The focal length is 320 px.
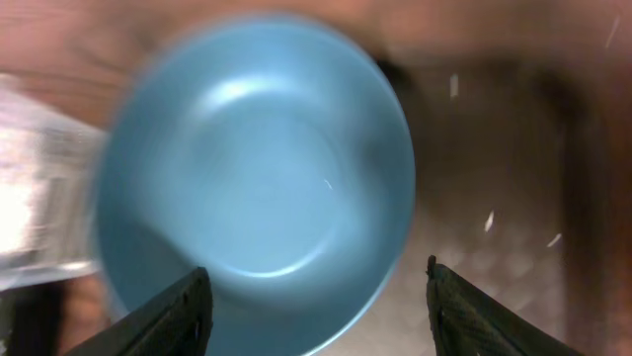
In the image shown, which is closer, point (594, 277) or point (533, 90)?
point (594, 277)

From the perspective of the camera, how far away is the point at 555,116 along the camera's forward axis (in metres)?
0.185

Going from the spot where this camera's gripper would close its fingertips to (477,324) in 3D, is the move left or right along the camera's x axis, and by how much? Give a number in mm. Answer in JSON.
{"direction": "right", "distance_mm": 35}

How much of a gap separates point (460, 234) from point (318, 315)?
94 millimetres

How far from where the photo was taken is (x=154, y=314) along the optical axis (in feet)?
0.215

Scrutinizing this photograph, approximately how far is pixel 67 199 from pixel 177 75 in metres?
0.112

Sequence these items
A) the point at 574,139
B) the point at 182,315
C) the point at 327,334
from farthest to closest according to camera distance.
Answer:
the point at 574,139 → the point at 327,334 → the point at 182,315

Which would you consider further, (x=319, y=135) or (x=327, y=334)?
(x=319, y=135)

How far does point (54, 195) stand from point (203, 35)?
14.3 cm

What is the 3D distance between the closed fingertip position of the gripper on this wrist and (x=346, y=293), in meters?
0.086

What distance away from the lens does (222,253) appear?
22.0cm

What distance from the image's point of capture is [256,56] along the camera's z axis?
213 mm

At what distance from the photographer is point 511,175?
185 mm

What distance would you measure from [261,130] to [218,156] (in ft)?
0.122

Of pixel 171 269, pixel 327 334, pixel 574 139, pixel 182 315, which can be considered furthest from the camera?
pixel 171 269

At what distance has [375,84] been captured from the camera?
0.169 m

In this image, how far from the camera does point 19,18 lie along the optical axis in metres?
0.335

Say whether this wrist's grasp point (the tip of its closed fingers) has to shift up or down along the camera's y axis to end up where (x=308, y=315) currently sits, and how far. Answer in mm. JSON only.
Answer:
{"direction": "down", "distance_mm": 45}

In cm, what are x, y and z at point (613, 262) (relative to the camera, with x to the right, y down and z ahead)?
(15.6, 4.5, 16.5)

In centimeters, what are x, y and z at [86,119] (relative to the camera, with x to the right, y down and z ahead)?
(-20.1, -5.1, 28.2)

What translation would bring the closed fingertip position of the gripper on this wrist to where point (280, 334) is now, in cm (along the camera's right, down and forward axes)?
(-1.8, 5.3, 8.4)

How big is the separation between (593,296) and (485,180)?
7.7cm

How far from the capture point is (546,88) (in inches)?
7.44

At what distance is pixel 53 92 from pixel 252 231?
0.247 m

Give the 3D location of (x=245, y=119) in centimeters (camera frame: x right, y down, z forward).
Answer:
(-4.9, -4.1, 23.1)

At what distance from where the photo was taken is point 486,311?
66 millimetres

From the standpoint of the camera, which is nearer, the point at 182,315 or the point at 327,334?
the point at 182,315
